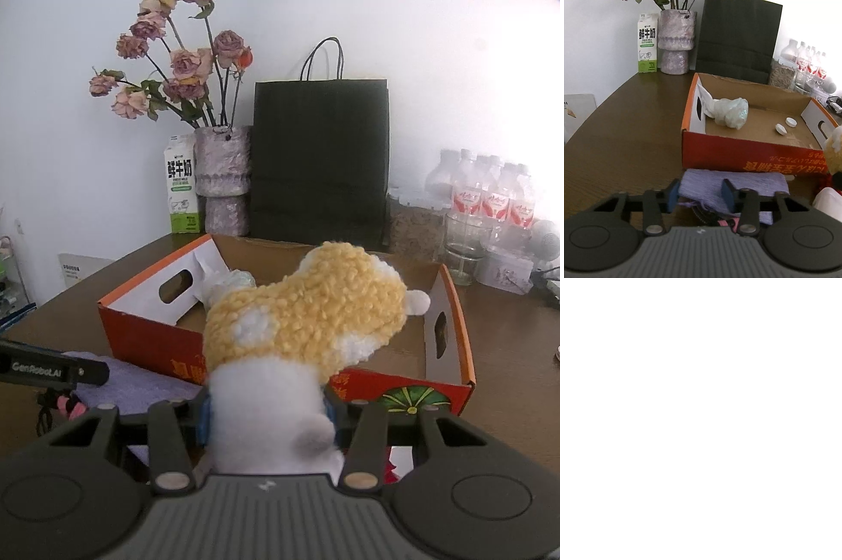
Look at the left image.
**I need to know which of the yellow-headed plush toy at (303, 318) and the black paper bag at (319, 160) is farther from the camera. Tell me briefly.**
I think the black paper bag.

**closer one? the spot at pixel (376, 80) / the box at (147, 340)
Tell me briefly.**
The box at (147, 340) is closest.

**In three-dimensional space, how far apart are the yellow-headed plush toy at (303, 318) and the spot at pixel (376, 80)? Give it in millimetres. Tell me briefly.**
About 500 mm apart.

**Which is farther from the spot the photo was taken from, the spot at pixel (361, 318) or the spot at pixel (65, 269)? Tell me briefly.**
The farther one is the spot at pixel (65, 269).

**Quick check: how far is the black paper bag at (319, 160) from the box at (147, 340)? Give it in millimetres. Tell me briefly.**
roughly 433 mm

